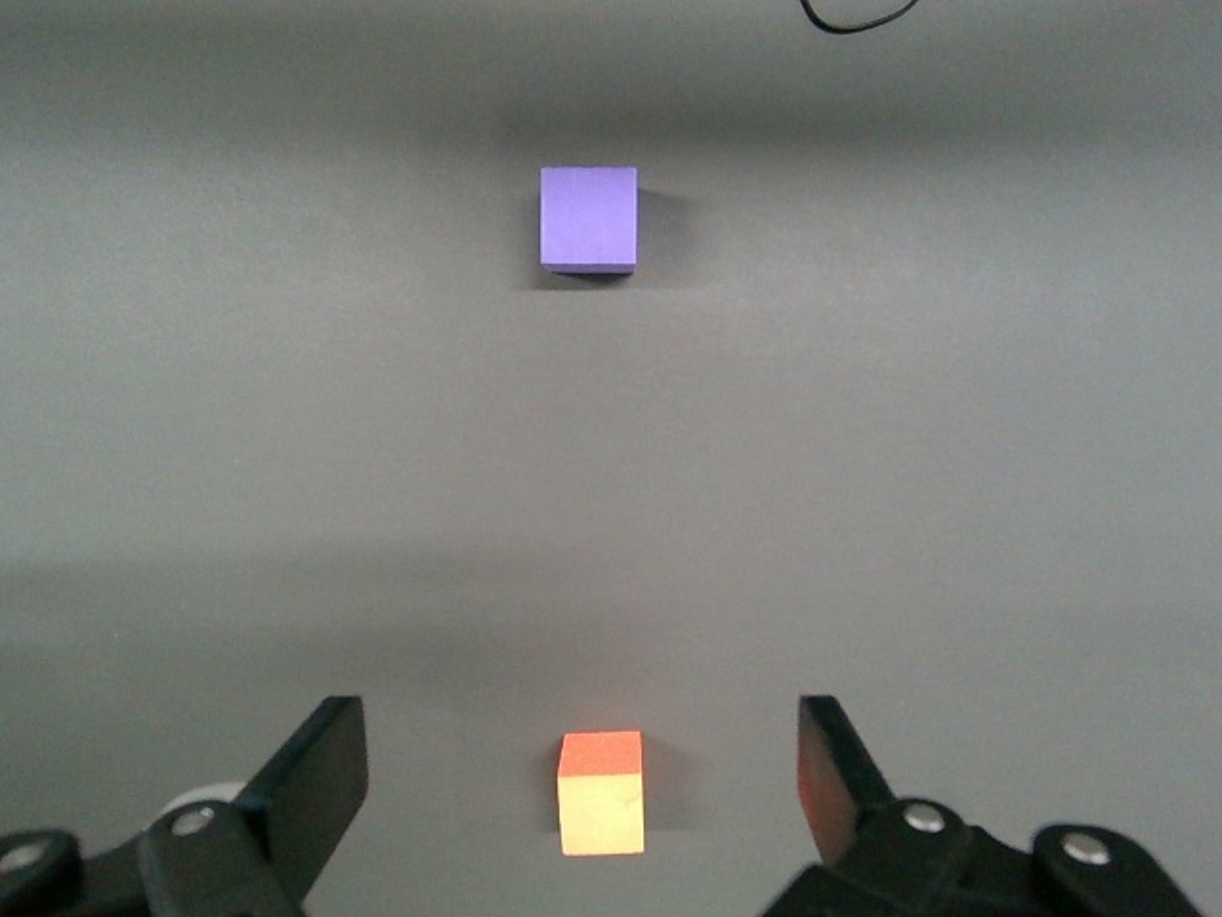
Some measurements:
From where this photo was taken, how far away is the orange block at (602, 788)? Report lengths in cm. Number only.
53
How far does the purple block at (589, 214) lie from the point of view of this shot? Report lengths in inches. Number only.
18
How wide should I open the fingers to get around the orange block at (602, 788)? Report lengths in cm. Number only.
6
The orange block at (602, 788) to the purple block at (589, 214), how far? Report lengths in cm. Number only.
40
